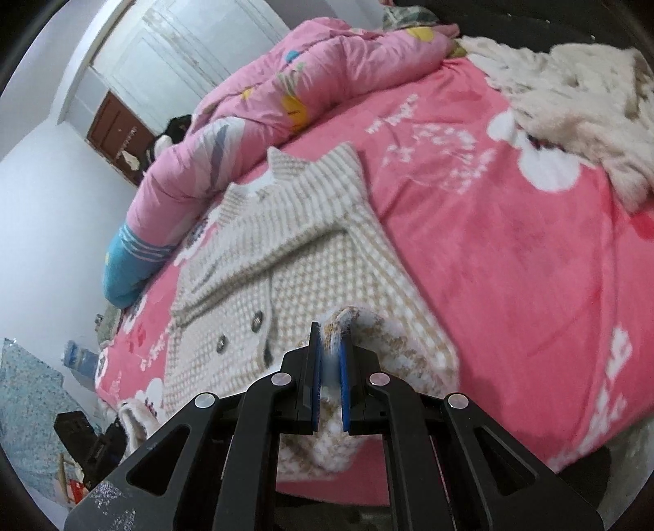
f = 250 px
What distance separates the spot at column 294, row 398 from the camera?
0.073 m.
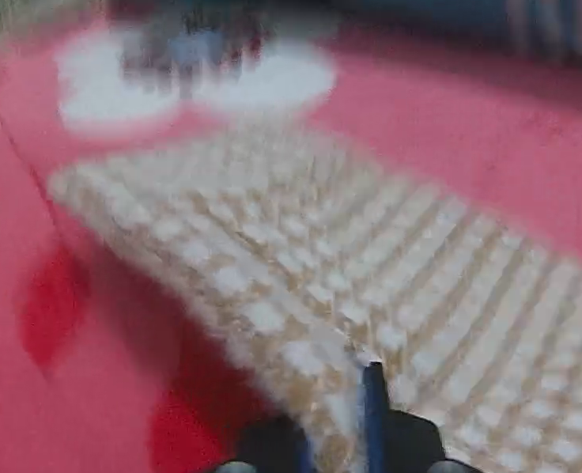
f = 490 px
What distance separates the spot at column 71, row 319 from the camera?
0.172 m.
